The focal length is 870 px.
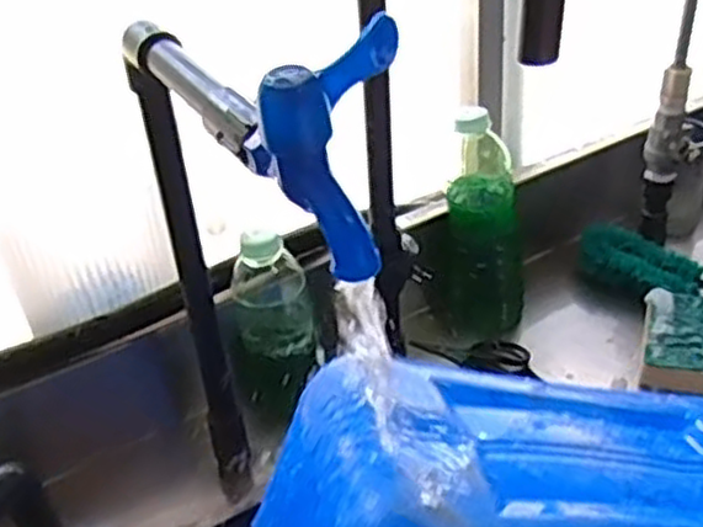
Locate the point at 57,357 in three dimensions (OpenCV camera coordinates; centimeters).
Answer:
(-22.4, 7.2, 67.2)

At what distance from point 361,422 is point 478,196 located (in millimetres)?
373

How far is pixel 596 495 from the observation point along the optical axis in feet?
1.403

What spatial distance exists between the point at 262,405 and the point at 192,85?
13.71 inches

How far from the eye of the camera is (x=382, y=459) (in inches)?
15.56

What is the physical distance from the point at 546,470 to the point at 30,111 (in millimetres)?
518

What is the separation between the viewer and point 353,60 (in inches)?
13.91

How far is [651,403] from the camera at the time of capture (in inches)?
21.33

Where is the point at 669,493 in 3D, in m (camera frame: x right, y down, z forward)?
(0.169, 0.122, 0.453)

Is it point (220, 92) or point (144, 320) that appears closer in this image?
point (220, 92)

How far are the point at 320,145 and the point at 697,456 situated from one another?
11.95 inches

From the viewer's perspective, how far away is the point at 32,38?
70.3cm

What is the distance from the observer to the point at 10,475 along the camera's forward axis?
1.987 feet

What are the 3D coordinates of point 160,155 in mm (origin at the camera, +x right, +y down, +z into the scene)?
(-115, -65, 532)

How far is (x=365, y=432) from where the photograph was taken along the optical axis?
0.411 meters

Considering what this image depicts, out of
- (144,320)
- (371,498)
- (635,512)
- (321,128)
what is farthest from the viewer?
(144,320)

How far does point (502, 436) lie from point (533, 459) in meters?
0.020

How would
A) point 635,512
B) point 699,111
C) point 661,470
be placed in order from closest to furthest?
point 635,512 < point 661,470 < point 699,111

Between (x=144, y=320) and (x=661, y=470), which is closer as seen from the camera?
(x=661, y=470)

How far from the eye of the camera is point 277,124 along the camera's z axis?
1.124 feet

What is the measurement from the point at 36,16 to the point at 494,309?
18.32 inches

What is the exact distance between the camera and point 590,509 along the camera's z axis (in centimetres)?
41.7
